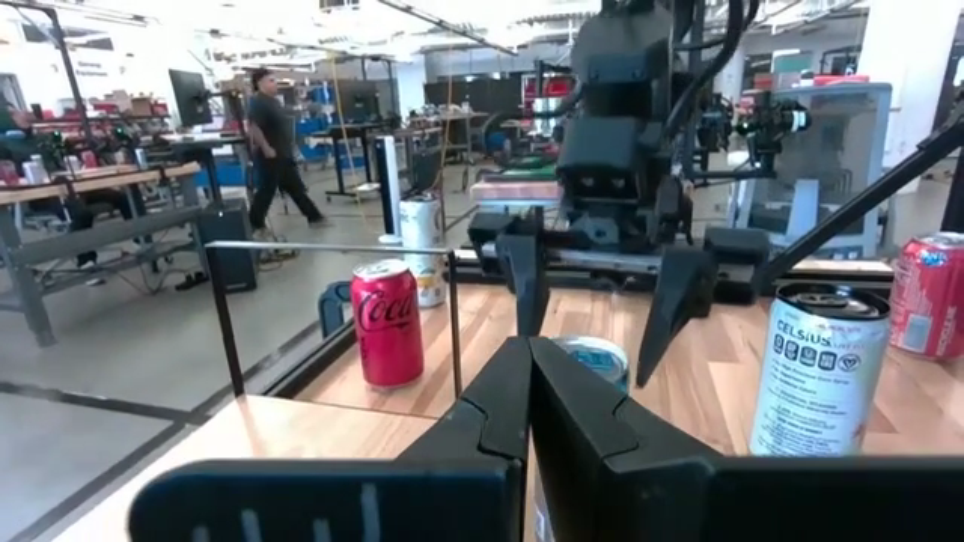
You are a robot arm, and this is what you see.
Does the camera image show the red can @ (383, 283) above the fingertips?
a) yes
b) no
a)
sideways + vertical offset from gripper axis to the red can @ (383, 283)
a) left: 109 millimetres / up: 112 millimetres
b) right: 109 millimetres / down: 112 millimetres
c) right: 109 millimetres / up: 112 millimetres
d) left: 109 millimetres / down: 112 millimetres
d)
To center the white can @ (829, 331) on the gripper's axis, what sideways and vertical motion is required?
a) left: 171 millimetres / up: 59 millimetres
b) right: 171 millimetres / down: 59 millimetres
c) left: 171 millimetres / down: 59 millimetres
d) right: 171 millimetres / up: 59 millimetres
b)
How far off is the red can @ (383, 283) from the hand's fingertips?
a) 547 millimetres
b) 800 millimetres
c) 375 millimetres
c)
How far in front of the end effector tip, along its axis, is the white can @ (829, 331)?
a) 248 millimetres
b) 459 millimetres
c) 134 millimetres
c)
